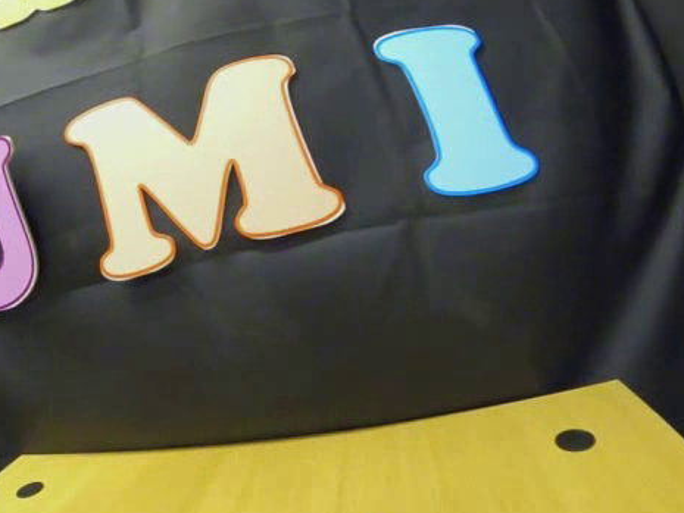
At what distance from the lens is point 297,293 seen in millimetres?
693

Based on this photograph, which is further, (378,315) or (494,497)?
(378,315)

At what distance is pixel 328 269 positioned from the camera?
0.693 meters

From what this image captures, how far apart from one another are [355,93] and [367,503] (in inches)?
25.65

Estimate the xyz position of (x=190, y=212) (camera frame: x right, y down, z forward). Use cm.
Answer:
(-21.9, -7.9, 67.0)

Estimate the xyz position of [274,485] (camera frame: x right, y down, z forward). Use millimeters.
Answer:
(-85, 362, 580)

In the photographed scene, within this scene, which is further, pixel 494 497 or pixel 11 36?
pixel 11 36

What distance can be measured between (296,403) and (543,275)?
0.463 meters

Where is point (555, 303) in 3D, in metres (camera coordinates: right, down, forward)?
(0.352, 0.069, 0.715)

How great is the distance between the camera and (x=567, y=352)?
0.727m

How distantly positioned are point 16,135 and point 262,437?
0.728m

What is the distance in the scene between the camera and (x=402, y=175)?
690 millimetres

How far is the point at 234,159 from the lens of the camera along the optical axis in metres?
0.672

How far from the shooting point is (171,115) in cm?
66.2

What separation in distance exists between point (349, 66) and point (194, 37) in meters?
0.247

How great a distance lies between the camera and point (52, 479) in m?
0.619

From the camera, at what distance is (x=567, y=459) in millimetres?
537

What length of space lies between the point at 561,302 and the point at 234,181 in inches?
21.74

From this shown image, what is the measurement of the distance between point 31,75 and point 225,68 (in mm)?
349

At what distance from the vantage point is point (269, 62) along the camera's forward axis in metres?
0.671

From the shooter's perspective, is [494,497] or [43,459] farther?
[43,459]
